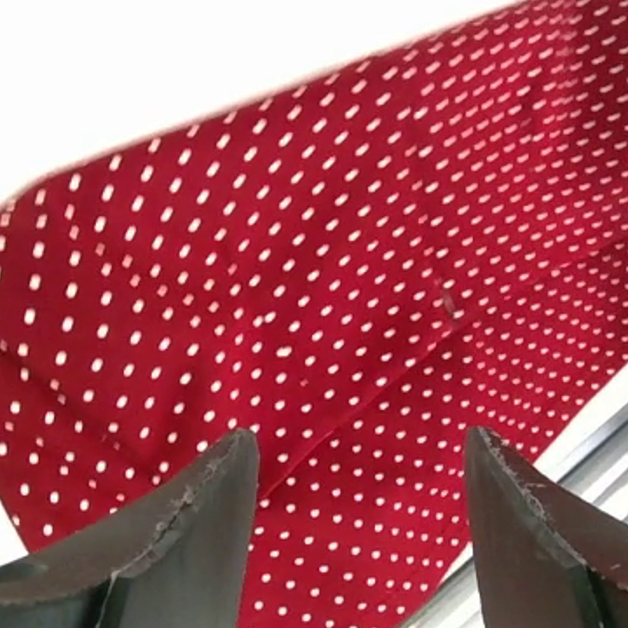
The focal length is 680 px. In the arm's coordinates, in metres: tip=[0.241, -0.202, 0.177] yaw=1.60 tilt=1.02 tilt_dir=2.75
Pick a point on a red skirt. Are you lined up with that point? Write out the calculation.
Red skirt: pixel (417, 246)
Going straight down, the gripper lands at: (156, 403)
Gap right in the image ≈ 0.130 m
Gap up in the image ≈ 0.074 m
Image right, in the arm's axes = (cos(yaw), sin(yaw)) = (cos(1.60), sin(1.60)) = (-0.029, 1.000)
Image up, in the arm's axes = (-sin(yaw), cos(yaw)) = (-1.000, -0.029)
Move = gap right · image right + gap up · image up = 0.130 · (-0.029, 1.000) + 0.074 · (-1.000, -0.029) = (-0.078, 0.128) m
Target = tip + move = (0.241, -0.202) + (-0.078, 0.128) = (0.163, -0.074) m
Distance to move = √((-0.078)² + 0.128²) = 0.150 m
Lined up (within 0.02 m)? 0.150 ≥ 0.02, so no
